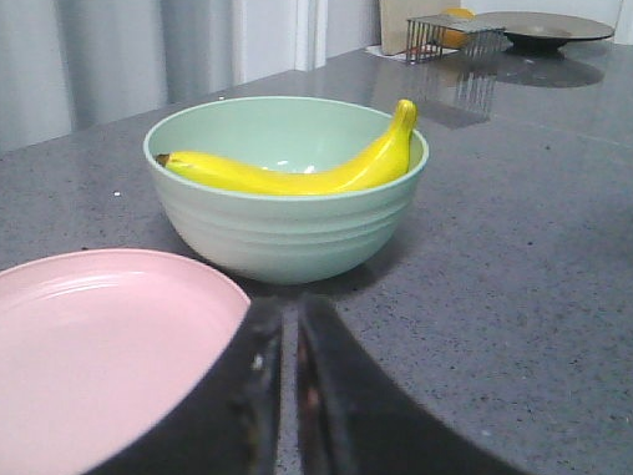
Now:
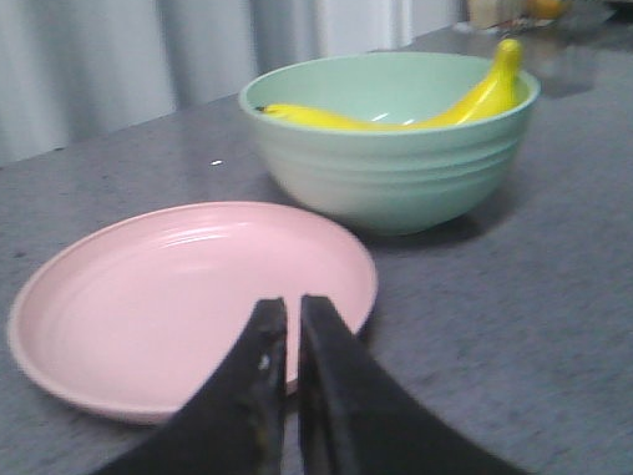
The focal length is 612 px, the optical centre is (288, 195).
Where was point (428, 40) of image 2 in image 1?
[340, 61]
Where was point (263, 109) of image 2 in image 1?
[166, 157]
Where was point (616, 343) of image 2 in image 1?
[477, 407]
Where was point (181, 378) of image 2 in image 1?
[58, 452]
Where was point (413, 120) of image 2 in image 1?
[313, 167]
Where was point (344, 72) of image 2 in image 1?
[247, 115]
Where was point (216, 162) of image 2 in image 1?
[116, 194]
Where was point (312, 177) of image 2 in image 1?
[205, 235]
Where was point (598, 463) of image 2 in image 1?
out of view
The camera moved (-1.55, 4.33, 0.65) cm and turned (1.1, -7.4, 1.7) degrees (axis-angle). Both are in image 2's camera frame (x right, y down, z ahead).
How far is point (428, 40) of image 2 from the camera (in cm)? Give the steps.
Same point in image 1: (340, 61)
Lens distortion: small
With the camera's turn undone = (340, 61) rotated by (-1.1, 7.4, -1.7) degrees = (417, 68)
Shift in y = 68 − 40 = 28 px
Pixels from centre = 68 − 195 = -127 px
Depth = (focal length × move down − pixels from centre × move ahead) ÷ shift = (612 × 4.33 − (-127) × 0.65) ÷ 28 = (2649.96 − (-82.55)) ÷ 28 = 2732.51 ÷ 28 = 97.6 cm
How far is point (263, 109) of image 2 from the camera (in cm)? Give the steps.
Same point in image 1: (166, 157)
Lens distortion: small
With the camera's turn undone = (166, 157) rotated by (-1.1, 7.4, -1.7) degrees = (246, 172)
Shift in y = 172 − 109 = 63 px
Pixels from centre = 172 − 195 = -23 px
Depth = (focal length × move down − pixels from centre × move ahead) ÷ shift = (612 × 4.33 − (-23) × 0.65) ÷ 63 = (2649.96 − (-14.95)) ÷ 63 = 2664.91 ÷ 63 = 42.3 cm
